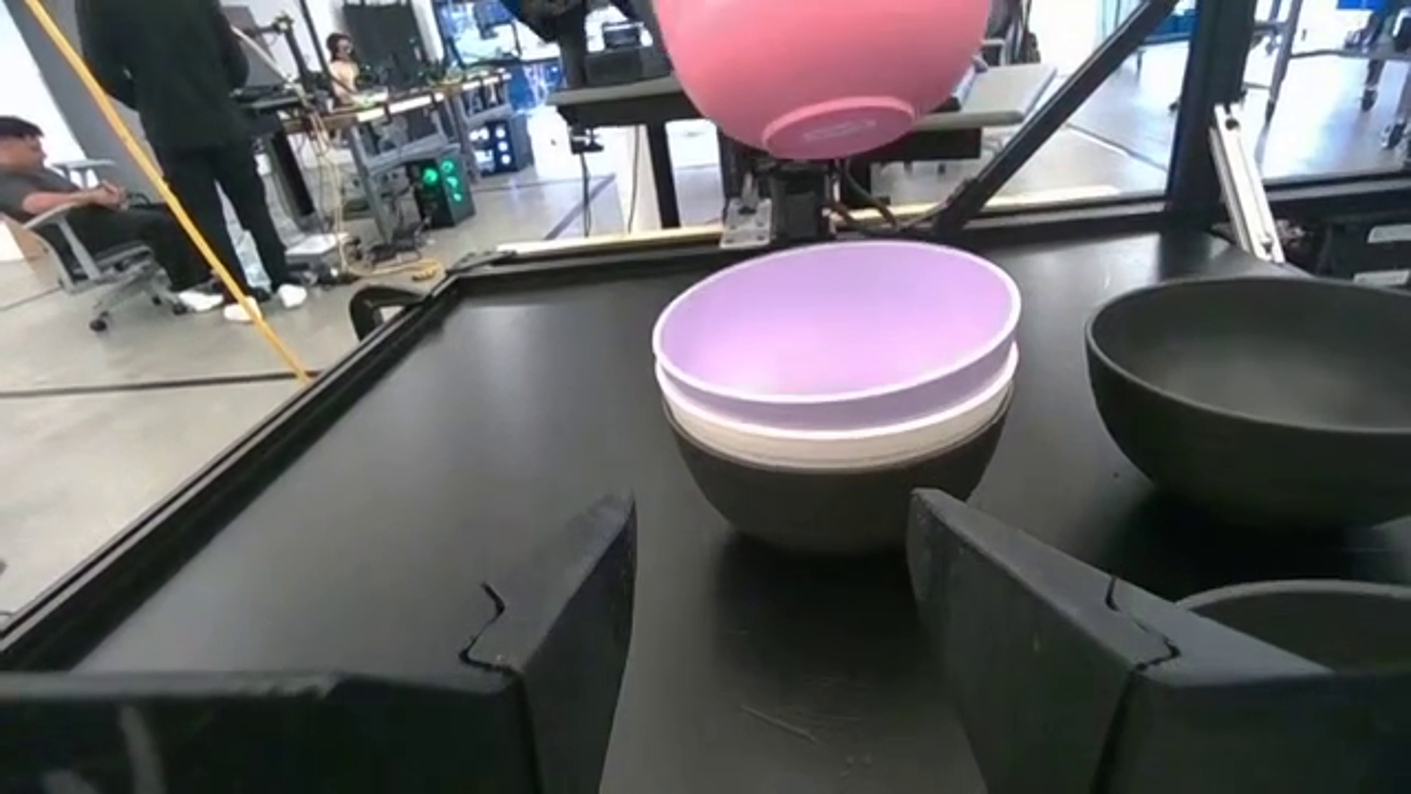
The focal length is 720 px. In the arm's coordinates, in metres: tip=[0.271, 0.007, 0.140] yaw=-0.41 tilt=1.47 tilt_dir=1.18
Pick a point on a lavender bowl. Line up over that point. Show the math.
Lavender bowl: at (838, 331)
Going straight down, the gripper lands: below the image
Offset right in the image: about 0.042 m
Offset up in the image: about 0.236 m
Image right, in the arm's axes = (cos(yaw), sin(yaw)) = (cos(-0.41), sin(-0.41)) = (0.917, -0.399)
Image up, in the arm's axes = (-sin(yaw), cos(yaw)) = (0.399, 0.917)
Move = offset right * image right + offset up * image up = 0.042 * (0.917, -0.399) + 0.236 * (0.399, 0.917) = (0.133, 0.200) m
Target = tip + move = (0.271, 0.007) + (0.133, 0.200) = (0.404, 0.207) m
Length of the move = sqrt(0.133^2 + 0.200^2) = 0.240 m
Lined up already (within 0.02 m)? 0.240 >= 0.02, so no
